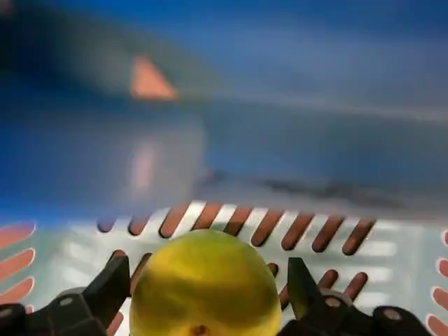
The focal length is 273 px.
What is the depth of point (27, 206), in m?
0.171
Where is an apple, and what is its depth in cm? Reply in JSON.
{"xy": [205, 285], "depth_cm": 12.5}
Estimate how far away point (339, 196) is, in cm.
18.8
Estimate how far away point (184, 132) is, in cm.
18.4
